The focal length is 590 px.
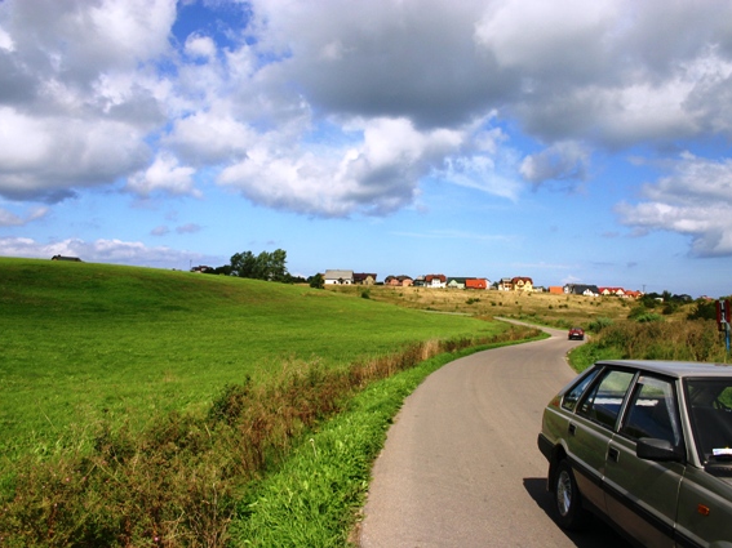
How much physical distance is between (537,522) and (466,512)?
0.69 metres

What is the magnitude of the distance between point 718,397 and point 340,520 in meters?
3.40

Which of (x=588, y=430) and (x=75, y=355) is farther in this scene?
(x=75, y=355)

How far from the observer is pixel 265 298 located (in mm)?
67279

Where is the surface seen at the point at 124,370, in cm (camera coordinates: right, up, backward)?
(-934, -375, -2277)

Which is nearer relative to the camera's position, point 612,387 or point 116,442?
point 612,387

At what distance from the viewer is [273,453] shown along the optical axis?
8.16 meters

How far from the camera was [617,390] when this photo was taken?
17.4 feet

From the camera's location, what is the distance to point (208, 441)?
29.9 ft

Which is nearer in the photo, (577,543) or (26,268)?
(577,543)

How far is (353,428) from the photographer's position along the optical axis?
934 cm

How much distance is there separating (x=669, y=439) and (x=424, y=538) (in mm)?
2273

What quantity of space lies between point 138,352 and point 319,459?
23.1 m

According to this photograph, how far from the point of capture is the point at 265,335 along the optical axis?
39.2m

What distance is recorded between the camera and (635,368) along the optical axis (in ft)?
16.6

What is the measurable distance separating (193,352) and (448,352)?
13030 mm

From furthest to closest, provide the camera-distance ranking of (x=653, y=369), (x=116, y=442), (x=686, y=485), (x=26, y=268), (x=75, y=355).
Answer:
(x=26, y=268) > (x=75, y=355) > (x=116, y=442) > (x=653, y=369) > (x=686, y=485)

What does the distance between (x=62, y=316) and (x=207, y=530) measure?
39.3m

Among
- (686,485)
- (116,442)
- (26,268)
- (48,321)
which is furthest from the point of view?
(26,268)

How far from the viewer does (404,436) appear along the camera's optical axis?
32.4 ft

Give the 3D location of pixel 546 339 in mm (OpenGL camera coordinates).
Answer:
(17286, -6316, -56908)

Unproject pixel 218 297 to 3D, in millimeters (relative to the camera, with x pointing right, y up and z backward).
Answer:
(-15561, -2472, -62345)

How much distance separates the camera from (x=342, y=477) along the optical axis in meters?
6.76
